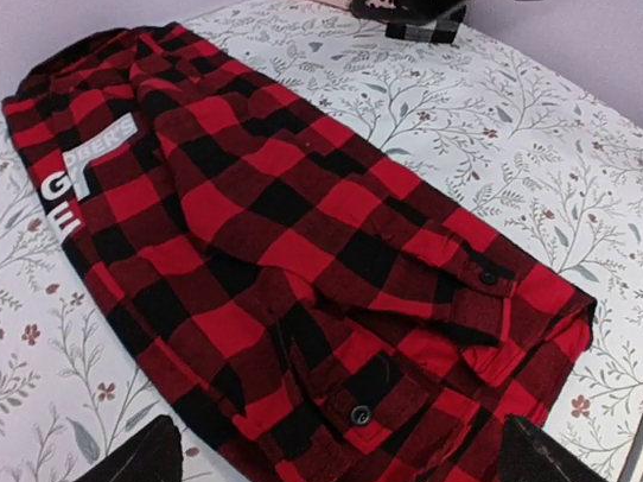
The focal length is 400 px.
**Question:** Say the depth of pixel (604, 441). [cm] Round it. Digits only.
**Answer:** 21

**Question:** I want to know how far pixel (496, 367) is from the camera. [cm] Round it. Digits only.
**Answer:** 23

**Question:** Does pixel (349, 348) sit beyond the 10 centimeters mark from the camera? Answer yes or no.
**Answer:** Yes.

